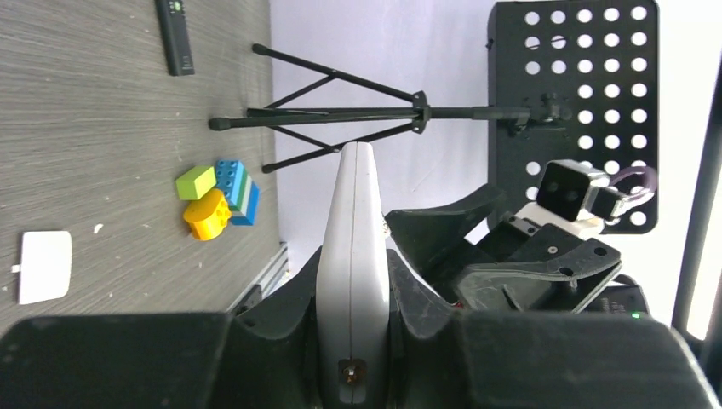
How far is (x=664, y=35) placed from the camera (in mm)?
729

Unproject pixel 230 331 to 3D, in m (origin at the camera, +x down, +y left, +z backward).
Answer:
(0.014, 0.014, -0.040)

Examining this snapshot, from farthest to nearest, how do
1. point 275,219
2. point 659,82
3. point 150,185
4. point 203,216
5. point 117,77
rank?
point 275,219, point 659,82, point 203,216, point 150,185, point 117,77

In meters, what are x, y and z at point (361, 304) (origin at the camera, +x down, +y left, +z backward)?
(0.022, 0.000, -0.082)

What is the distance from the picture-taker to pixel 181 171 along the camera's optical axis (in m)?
0.439

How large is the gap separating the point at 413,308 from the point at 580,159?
2.153 ft

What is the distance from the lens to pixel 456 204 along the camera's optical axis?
11.94 inches

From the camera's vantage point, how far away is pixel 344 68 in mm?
795

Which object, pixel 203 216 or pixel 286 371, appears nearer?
pixel 286 371

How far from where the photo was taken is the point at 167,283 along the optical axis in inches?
16.28

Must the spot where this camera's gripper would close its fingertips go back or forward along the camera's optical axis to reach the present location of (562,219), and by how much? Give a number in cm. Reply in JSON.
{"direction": "forward", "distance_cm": 14.3}

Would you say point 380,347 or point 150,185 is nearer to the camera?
point 380,347

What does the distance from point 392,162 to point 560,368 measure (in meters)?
0.815

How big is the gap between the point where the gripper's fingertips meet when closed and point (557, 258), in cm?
15.4

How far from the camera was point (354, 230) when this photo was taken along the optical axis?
0.100 metres

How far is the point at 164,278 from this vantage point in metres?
0.409

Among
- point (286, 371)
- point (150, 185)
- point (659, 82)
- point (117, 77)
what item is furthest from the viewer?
point (659, 82)

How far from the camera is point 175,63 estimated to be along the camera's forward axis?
40.5 centimetres

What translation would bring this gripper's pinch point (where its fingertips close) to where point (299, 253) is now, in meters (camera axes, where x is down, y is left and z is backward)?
(0.099, 0.148, -0.754)

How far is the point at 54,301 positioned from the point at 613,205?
0.426 meters

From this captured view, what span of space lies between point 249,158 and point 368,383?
0.614 m

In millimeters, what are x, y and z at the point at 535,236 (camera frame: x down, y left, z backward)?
(24, -133, -278)

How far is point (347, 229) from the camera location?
0.101 meters

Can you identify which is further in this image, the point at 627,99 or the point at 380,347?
the point at 627,99

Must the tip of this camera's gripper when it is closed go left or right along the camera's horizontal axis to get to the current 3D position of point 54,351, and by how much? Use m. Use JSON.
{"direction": "left", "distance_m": 0.024}

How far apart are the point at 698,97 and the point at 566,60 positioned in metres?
0.372

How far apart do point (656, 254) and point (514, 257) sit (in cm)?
79.5
